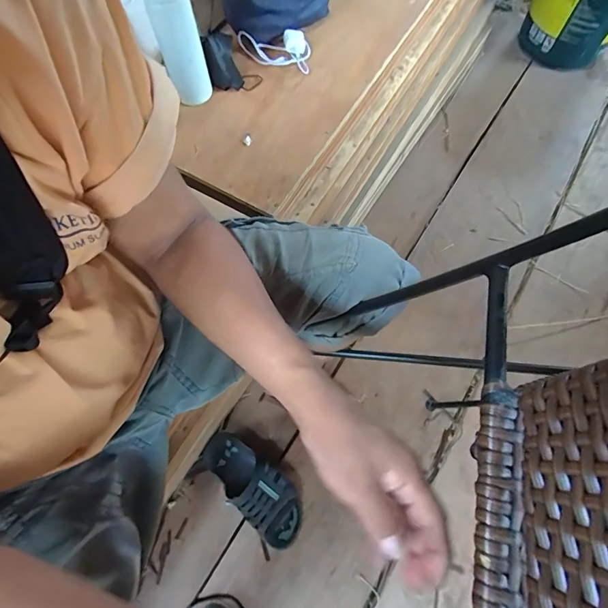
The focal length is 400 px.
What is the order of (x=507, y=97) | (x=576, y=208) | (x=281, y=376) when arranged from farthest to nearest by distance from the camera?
(x=507, y=97) → (x=576, y=208) → (x=281, y=376)

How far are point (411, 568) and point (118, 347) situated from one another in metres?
0.288

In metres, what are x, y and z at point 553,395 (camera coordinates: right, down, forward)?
(0.141, 0.052, 0.223)

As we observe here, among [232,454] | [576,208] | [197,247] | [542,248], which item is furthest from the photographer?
[576,208]

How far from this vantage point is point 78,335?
31.6 centimetres

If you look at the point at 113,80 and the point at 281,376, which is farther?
the point at 281,376

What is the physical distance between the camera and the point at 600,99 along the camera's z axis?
120.6 centimetres

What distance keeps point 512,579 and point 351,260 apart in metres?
0.284

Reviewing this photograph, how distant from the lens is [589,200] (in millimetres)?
1041

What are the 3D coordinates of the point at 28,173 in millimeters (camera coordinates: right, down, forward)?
(-152, -72, 218)

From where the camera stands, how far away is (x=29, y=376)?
0.294m

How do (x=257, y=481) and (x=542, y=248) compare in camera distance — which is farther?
(x=257, y=481)

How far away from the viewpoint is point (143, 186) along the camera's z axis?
0.294 metres

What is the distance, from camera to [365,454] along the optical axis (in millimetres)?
267

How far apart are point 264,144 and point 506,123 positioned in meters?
0.804

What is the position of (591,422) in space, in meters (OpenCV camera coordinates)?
(0.145, 0.060, 0.200)

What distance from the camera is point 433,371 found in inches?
34.40

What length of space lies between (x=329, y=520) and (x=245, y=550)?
0.172 metres

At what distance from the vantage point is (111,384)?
34.7cm

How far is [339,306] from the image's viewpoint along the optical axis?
1.389ft

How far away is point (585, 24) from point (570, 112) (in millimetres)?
231

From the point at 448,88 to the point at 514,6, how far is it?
641mm
